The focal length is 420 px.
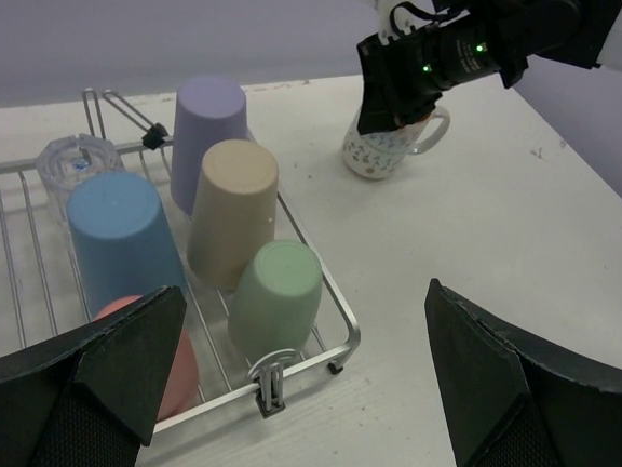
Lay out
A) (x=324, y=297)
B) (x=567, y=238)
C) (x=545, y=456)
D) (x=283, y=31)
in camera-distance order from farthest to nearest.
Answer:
(x=283, y=31) > (x=567, y=238) > (x=324, y=297) > (x=545, y=456)

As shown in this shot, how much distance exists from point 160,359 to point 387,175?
507 mm

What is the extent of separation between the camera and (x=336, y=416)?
407 mm

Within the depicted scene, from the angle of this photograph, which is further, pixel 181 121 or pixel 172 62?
pixel 172 62

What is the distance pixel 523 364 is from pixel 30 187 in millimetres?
548

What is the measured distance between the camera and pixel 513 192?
0.661m

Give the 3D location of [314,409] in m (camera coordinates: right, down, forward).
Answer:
(0.004, 0.172, 0.407)

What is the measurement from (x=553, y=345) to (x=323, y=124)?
60.4cm

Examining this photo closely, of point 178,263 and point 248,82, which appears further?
point 248,82

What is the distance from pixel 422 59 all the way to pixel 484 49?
63mm

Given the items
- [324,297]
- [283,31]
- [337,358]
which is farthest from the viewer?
[283,31]

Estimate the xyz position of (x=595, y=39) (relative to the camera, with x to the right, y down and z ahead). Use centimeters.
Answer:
(20.8, -14.2, 30.2)

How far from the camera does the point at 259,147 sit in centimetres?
35.1

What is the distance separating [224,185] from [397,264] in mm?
285

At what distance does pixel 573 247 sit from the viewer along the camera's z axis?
0.617 meters

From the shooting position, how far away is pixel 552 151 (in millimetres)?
753

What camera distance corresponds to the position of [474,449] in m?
0.098

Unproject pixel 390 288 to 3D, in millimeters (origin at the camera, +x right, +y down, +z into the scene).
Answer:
(97, 66, 508)

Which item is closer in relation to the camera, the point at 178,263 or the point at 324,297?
the point at 178,263

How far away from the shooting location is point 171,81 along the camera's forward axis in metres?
0.659

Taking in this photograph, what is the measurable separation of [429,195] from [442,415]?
31.3cm

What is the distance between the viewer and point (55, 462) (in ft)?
0.267

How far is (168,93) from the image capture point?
2.120 ft
